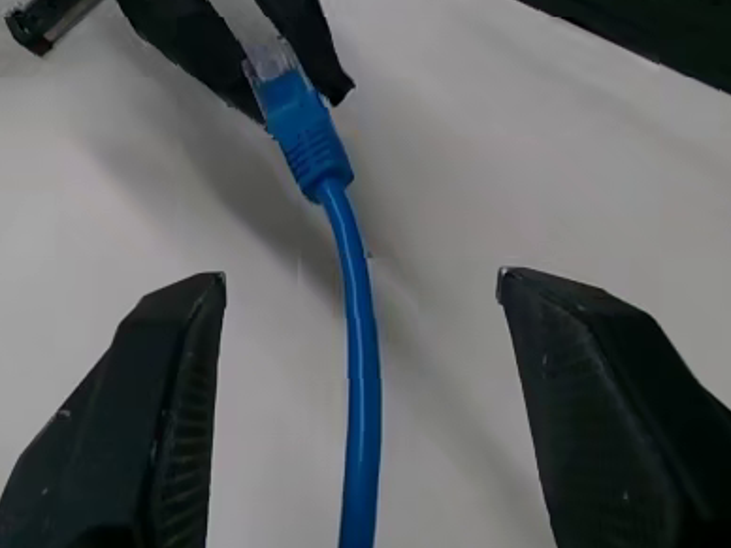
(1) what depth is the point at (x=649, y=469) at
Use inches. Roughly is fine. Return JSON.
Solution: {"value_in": 3}
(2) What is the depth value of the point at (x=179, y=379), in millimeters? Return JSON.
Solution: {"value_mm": 73}
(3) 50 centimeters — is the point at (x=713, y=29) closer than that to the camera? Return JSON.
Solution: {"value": true}
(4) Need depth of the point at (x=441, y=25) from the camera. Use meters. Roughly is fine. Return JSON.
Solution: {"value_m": 0.29}
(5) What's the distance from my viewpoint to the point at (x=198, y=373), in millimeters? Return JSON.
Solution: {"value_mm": 82}
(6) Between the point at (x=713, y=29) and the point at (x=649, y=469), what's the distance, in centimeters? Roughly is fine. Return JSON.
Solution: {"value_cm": 24}
